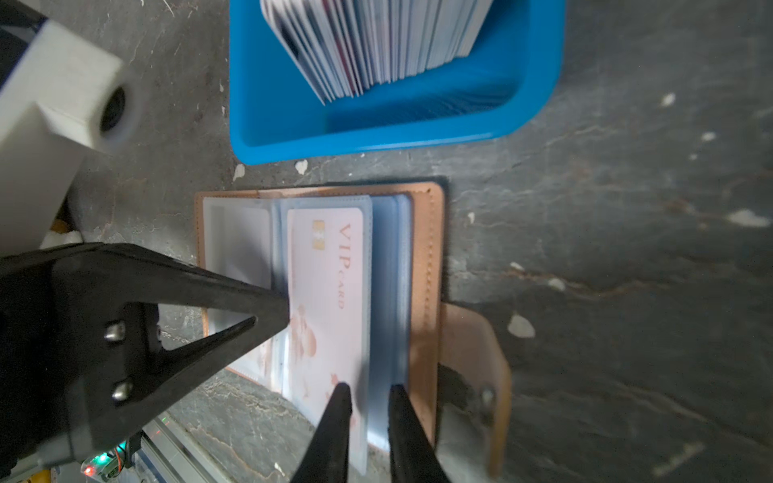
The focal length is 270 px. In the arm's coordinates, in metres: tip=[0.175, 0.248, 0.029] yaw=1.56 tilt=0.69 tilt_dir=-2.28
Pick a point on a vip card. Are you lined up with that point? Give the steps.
Vip card: at (327, 292)
Spot straight below the gripper: (394, 377)
Offset right in the picture: about -0.027 m
Offset up in the picture: about 0.030 m
Picture right, in the arm's axes = (cos(yaw), sin(yaw)) = (cos(1.56), sin(1.56)) = (0.011, 1.000)
Picture up, in the arm's axes = (-sin(yaw), cos(yaw)) = (-1.000, 0.011)
Move = offset right * picture right + offset up * picture up = -0.027 * (0.011, 1.000) + 0.030 * (-1.000, 0.011) = (-0.030, -0.027) m
New position = tip + move = (0.175, 0.248) + (-0.030, -0.027) = (0.145, 0.221) m
Distance to move = sqrt((-0.030)^2 + (-0.027)^2) = 0.040 m
Lined up (within 0.02 m)? 0.040 >= 0.02, so no
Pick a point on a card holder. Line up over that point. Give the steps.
Card holder: at (426, 259)
Spot straight below the gripper: (394, 377)
Offset right in the picture: about 0.013 m
Offset up in the picture: about 0.045 m
Picture right, in the arm's axes = (cos(yaw), sin(yaw)) = (cos(1.56), sin(1.56)) = (0.011, 1.000)
Picture up, in the arm's axes = (-sin(yaw), cos(yaw)) = (-1.000, 0.011)
Move = offset right * picture right + offset up * picture up = 0.013 * (0.011, 1.000) + 0.045 * (-1.000, 0.011) = (-0.045, 0.013) m
New position = tip + move = (0.175, 0.248) + (-0.045, 0.013) = (0.130, 0.261) m
Distance to move = sqrt((-0.045)^2 + 0.013^2) = 0.047 m
Already lined up (within 0.02 m)? 0.047 >= 0.02, so no
